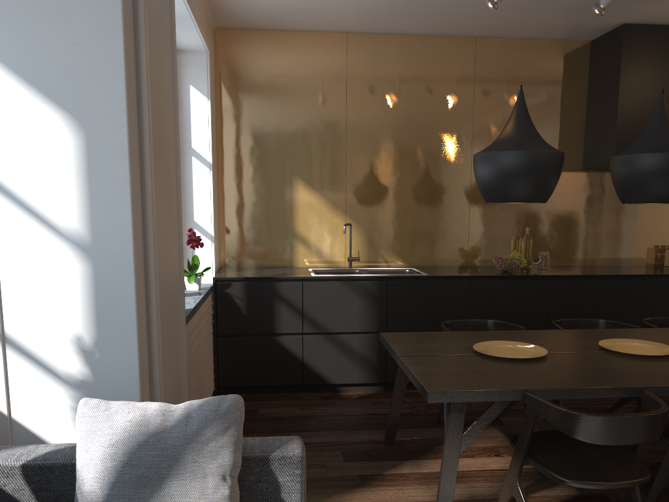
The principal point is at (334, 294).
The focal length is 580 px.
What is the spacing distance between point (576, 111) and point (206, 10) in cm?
312

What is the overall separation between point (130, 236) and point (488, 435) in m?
2.52

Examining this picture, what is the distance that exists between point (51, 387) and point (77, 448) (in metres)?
0.50

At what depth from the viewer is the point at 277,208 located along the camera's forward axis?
4.82 meters

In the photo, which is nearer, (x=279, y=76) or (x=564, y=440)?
(x=564, y=440)

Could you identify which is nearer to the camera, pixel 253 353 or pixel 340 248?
pixel 253 353

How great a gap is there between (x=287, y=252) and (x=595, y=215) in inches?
107

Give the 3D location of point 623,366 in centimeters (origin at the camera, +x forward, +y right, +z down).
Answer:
(262, 131, 33)

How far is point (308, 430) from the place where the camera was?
363cm

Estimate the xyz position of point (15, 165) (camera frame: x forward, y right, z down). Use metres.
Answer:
(1.91, -1.06, -0.43)

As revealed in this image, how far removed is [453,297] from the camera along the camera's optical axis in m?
4.34

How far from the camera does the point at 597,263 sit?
16.9 feet

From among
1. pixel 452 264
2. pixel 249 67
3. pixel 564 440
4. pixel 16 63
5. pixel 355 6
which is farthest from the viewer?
pixel 452 264

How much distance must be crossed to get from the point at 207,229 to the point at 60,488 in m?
2.84

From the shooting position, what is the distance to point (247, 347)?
4246mm

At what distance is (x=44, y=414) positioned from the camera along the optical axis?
204 centimetres

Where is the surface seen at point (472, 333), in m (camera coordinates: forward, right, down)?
(3.31, 0.79, 0.22)

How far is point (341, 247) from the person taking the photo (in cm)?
491

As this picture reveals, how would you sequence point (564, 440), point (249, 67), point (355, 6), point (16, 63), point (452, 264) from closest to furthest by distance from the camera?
point (16, 63)
point (564, 440)
point (355, 6)
point (249, 67)
point (452, 264)

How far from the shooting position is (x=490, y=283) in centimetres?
435

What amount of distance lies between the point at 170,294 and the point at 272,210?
229 centimetres

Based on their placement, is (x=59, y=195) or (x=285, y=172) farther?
(x=285, y=172)

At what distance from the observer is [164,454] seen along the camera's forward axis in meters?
1.57
